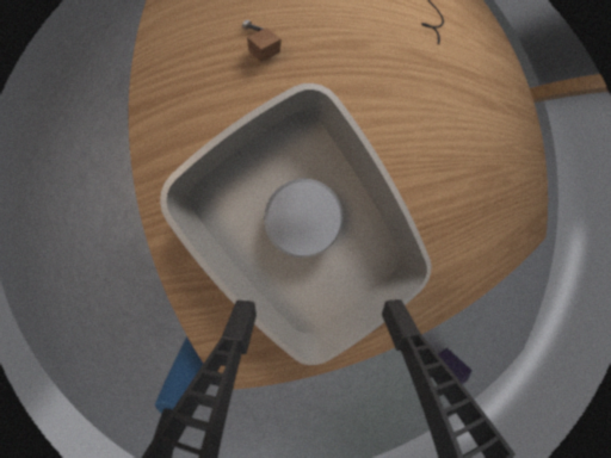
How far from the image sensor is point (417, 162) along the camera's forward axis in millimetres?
264

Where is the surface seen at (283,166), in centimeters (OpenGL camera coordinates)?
(-2.6, 7.3, -23.4)

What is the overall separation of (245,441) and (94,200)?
7.910 ft

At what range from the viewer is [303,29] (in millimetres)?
203

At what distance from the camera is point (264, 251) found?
247 millimetres

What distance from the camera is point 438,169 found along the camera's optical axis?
27.2cm

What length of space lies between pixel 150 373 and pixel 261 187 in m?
1.706

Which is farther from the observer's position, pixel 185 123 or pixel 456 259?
pixel 456 259

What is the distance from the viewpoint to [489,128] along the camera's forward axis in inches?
11.07

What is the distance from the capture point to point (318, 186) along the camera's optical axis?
21.0cm

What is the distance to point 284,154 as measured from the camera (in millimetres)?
232

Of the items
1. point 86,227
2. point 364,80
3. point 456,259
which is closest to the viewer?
point 364,80

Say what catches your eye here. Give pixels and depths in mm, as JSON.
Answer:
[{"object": "block", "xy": [264, 44], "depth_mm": 176}, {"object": "can", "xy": [303, 217], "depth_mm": 213}, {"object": "bin", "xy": [278, 283], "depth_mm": 257}]

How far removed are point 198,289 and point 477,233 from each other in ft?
1.621

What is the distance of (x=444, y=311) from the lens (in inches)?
12.90

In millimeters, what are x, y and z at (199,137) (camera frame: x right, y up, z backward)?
(-129, 112, -214)

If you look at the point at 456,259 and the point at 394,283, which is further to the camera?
the point at 456,259

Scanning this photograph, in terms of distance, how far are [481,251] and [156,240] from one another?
1.878 ft
